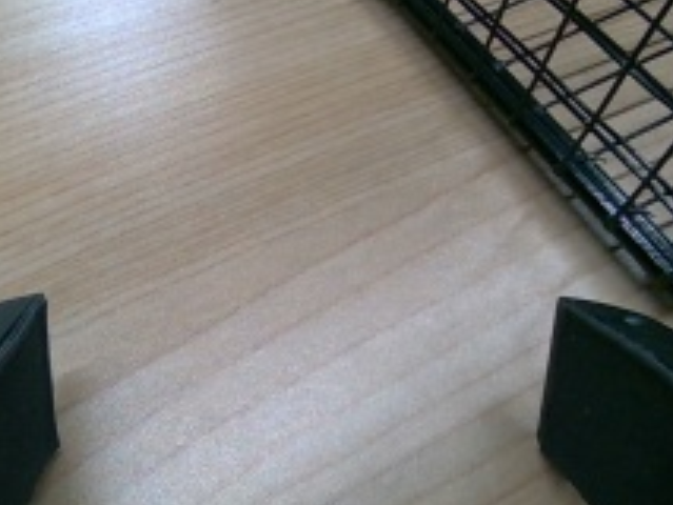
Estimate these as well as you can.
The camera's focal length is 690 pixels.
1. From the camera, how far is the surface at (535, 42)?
Roughly 6.1in from the viewpoint.
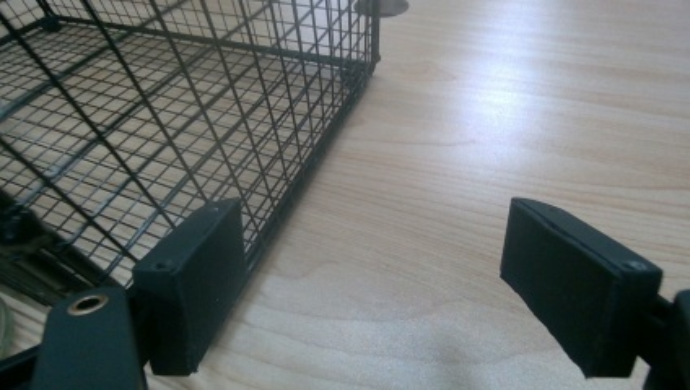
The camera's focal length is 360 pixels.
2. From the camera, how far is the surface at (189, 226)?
Roughly 2.9in from the viewpoint.
